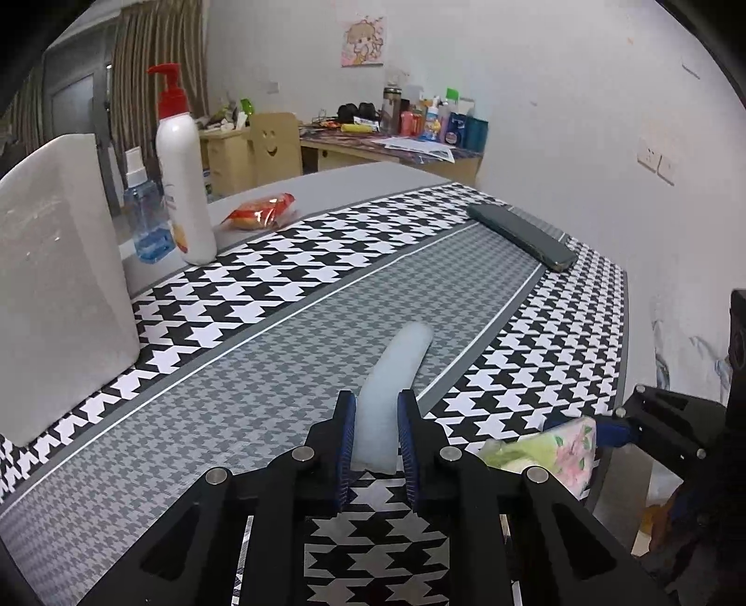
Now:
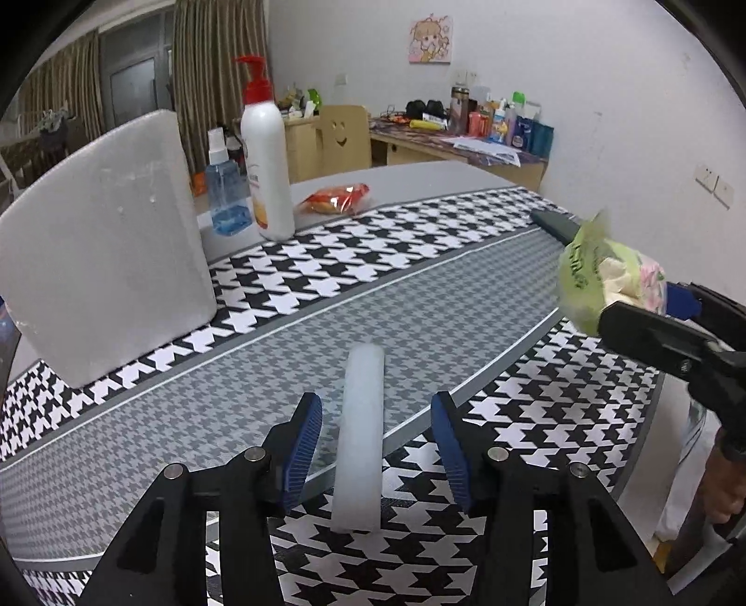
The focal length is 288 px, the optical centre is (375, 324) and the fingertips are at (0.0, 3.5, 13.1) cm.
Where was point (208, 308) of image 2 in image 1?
[129, 350]
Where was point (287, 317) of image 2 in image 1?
[212, 350]
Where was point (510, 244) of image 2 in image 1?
[447, 242]
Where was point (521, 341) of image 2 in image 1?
[483, 333]
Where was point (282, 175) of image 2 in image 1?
[198, 194]
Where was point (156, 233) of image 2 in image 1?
[66, 276]
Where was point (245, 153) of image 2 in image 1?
[161, 172]
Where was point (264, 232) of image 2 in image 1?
[186, 256]
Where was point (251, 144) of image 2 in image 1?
[166, 162]
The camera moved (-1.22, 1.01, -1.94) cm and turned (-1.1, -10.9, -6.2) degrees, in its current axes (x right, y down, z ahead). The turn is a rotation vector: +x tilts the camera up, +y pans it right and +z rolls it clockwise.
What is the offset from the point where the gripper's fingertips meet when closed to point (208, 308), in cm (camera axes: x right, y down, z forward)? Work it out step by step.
Same point in image 1: (129, 350)
Lens distortion: too large to triangulate
Estimated depth ≈ 19.2 cm
Right of the camera ≈ -12.6 cm
Down from the camera ≈ -1.2 cm
Offset = (right, down, depth) − fingertips = (-12.6, -1.2, 19.2) − (0.0, 3.5, 13.1) = (-12.6, -4.7, 6.1) cm
Between the fingers? no
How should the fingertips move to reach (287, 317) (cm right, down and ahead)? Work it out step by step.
Same point in image 1: (212, 350)
Lens distortion: too large to triangulate
Estimated depth ≈ 20.7 cm
Right of the camera ≈ -6.5 cm
Down from the camera ≈ -0.6 cm
Offset = (right, down, depth) − fingertips = (-6.5, -0.6, 20.7) − (0.0, 3.5, 13.1) = (-6.5, -4.1, 7.6) cm
Between the fingers? no
